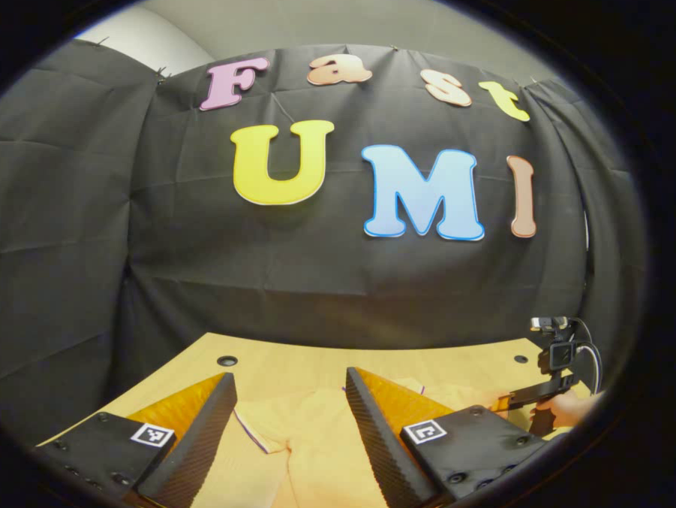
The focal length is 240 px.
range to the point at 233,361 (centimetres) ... 57.4
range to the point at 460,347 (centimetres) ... 69.8
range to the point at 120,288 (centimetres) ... 70.1
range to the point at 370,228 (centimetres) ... 74.2
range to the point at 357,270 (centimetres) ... 74.1
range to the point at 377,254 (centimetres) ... 73.8
